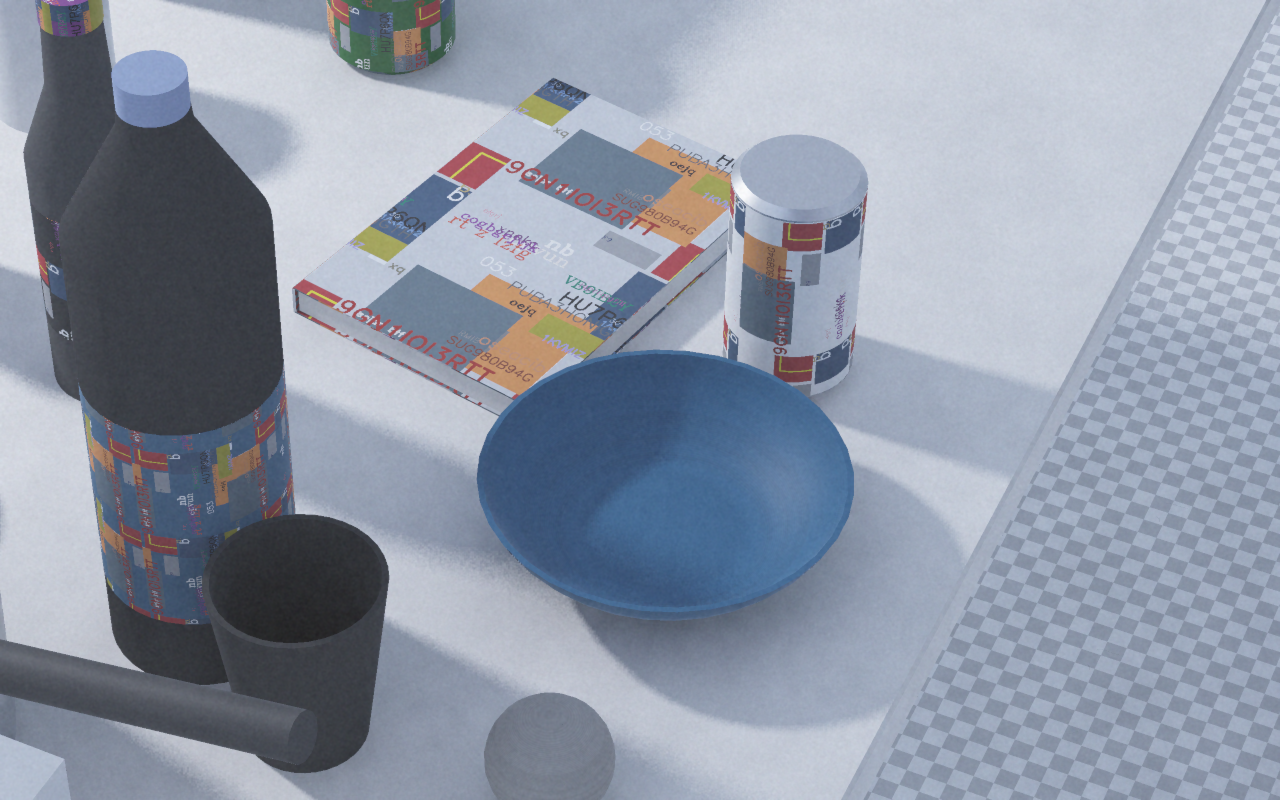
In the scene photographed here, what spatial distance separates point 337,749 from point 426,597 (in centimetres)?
11.1

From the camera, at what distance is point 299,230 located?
65.43 inches

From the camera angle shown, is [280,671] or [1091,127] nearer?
[280,671]

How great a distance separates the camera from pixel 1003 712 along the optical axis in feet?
7.762

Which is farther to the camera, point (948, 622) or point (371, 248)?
point (371, 248)

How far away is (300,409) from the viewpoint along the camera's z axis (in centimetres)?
156.0

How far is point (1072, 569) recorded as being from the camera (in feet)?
8.131

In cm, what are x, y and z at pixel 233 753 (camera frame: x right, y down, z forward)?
(-18.0, 15.7, 139.4)

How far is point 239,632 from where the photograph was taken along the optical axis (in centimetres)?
132.0

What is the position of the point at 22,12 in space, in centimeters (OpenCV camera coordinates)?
(-32.6, -20.5, 166.2)

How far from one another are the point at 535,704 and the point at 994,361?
1.210 ft

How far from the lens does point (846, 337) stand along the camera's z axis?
155.8cm

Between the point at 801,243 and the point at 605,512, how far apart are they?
15.9 centimetres

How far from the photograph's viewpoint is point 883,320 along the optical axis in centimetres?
161.8

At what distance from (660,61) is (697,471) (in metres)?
0.339

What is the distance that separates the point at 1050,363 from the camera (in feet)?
5.236

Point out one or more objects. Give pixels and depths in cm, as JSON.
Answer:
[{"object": "ball", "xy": [549, 750], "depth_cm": 133.0}, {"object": "can", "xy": [795, 260], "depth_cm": 150.6}]

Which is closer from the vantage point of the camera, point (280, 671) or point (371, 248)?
point (280, 671)
